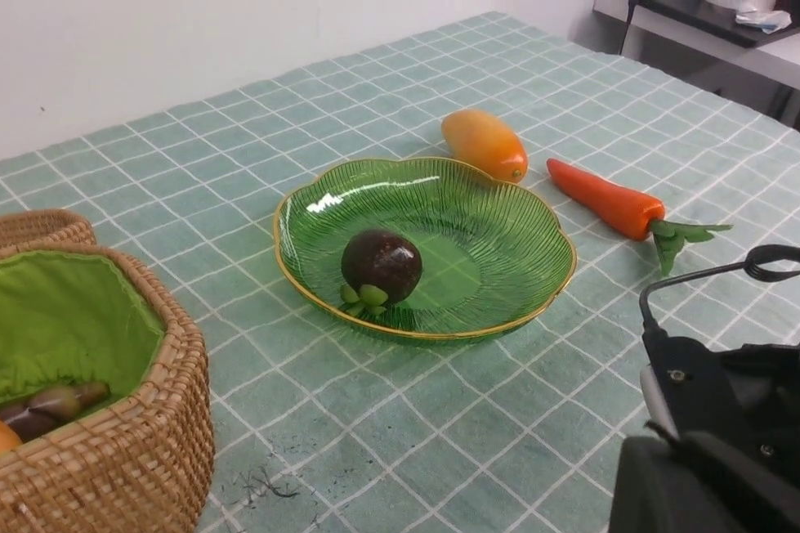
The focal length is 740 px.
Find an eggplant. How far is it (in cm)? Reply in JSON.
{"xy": [46, 409], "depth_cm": 43.7}
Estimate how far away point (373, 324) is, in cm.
54.5
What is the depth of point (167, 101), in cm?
87.3
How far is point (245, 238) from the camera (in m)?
0.691
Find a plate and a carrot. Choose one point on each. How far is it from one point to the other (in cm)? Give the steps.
Plate: pixel (483, 227), depth ≈ 69.4 cm
Carrot: pixel (632, 211), depth ≈ 71.5 cm
Difference across the image ≈ 14.7 cm
Depth difference = 71.5 - 69.4 = 2.1 cm
Straight-line distance = √(difference across the image² + depth difference²) = √(14.7² + 2.1²) = 14.8 cm
